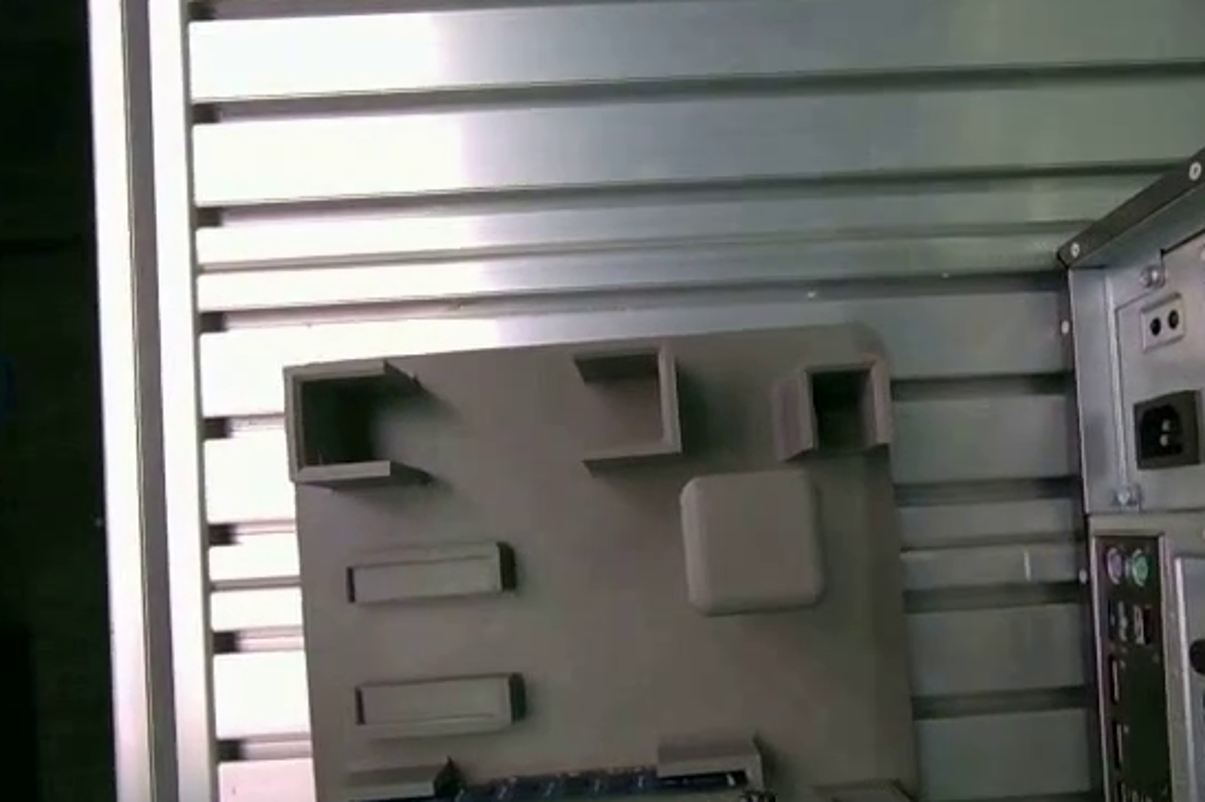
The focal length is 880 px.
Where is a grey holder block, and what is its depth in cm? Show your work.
Position in the image: (331, 397)
Edges: (350, 363), (357, 487)
Apparent span = sqrt((357 - 350)^2 + (487 - 363)^2) = 124 px
Real span: about 4.0 cm
Depth = focal length * real span / apparent span = 880 * 4.0 / 124 = 28.4 cm
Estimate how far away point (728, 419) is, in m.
0.32
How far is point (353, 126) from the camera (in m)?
0.33
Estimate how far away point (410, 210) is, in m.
0.33
